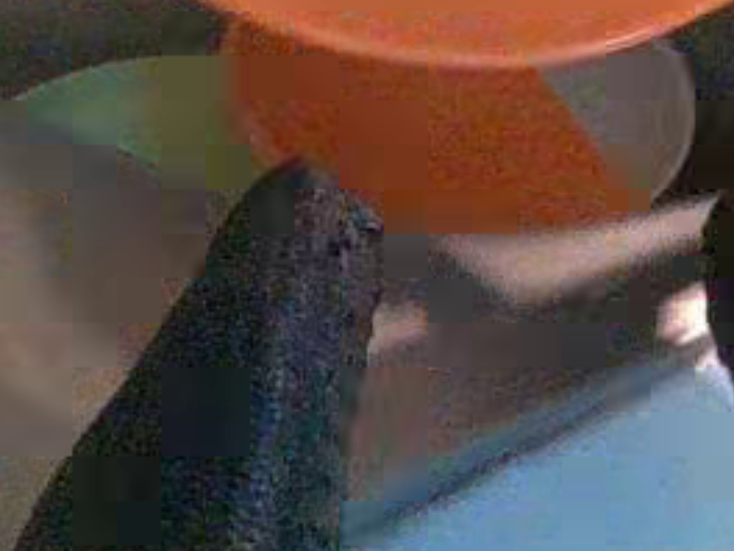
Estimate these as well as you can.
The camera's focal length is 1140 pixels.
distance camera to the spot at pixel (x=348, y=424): 9 centimeters
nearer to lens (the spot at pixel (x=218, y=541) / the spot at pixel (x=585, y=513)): The spot at pixel (x=218, y=541)
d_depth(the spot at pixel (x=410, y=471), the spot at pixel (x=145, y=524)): 10 centimeters
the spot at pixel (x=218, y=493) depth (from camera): 7 centimeters
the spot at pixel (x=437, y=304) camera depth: 19 centimeters
